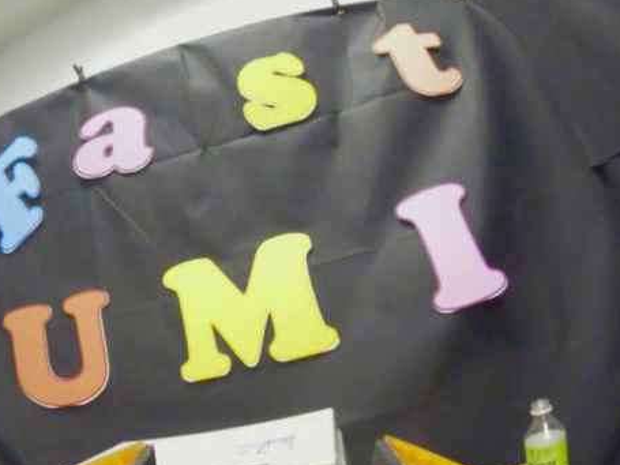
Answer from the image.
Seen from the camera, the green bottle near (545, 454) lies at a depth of 44.3 cm.
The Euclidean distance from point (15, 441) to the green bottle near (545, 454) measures 113.3 cm.
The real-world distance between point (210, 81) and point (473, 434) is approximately 114.9 cm.
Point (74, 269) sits 95.0 cm from the camera.
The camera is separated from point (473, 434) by 76.9 cm.
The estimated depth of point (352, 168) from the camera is 99.5 cm.
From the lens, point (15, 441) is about 78.6 cm away.
